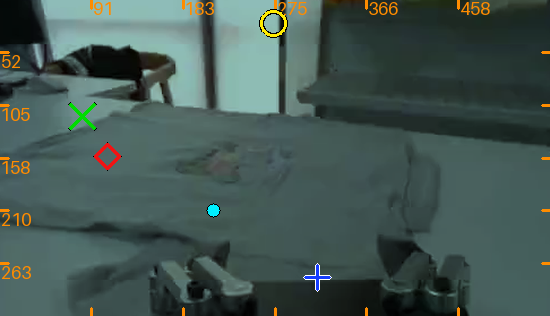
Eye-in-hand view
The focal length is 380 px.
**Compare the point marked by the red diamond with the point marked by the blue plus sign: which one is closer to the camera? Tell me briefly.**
The point marked by the blue plus sign.

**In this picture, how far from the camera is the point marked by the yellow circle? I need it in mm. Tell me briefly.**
Looks like 1851 millimeters.

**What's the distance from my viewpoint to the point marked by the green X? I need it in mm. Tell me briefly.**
763 millimeters, roughly.

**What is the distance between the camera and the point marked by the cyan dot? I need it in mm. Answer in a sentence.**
The camera is 399 millimeters from the point marked by the cyan dot.

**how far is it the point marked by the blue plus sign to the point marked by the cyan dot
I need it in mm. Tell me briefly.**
151 millimeters or so.

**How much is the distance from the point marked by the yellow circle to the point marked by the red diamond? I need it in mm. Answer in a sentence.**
It comes to 1476 millimeters.

